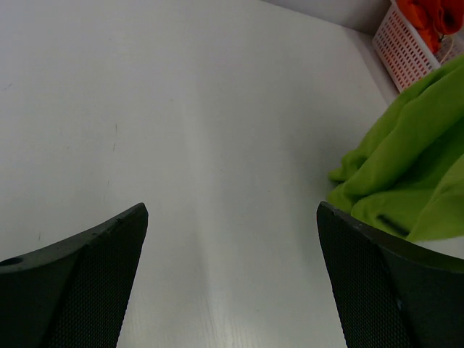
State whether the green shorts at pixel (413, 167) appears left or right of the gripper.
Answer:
Right.
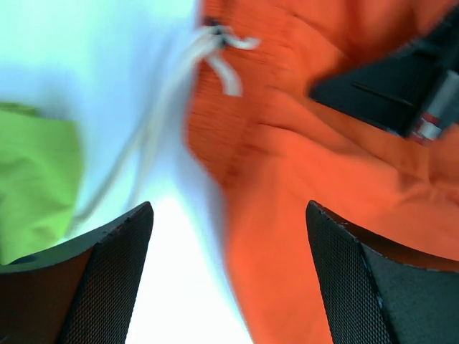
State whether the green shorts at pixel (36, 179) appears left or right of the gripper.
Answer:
Left.
